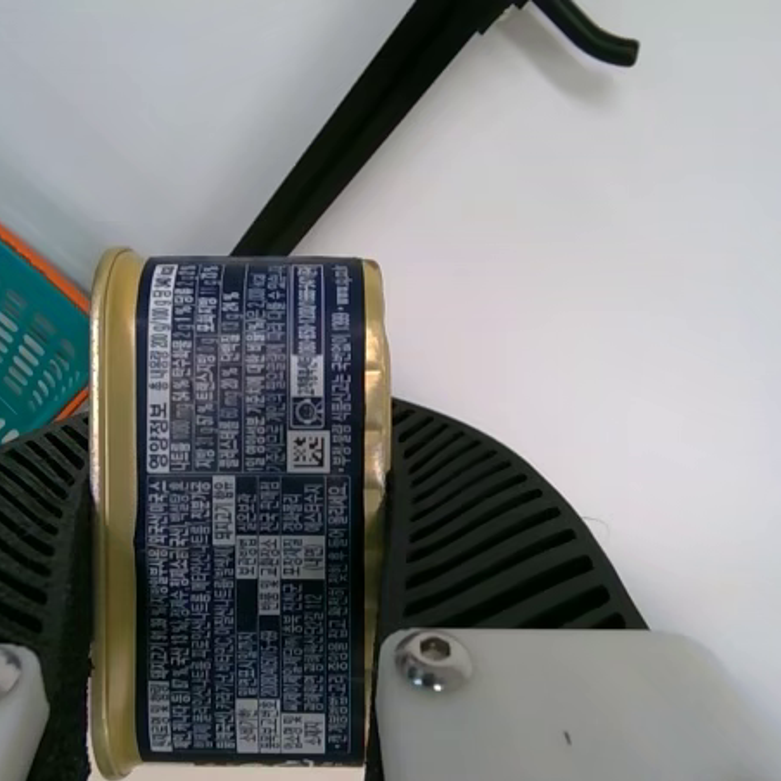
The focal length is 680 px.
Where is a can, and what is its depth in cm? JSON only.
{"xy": [244, 398], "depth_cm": 10.5}
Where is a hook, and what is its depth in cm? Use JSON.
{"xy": [615, 50], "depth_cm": 39.3}
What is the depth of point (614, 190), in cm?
46.9
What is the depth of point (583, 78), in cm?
43.3
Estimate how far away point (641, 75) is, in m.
0.419
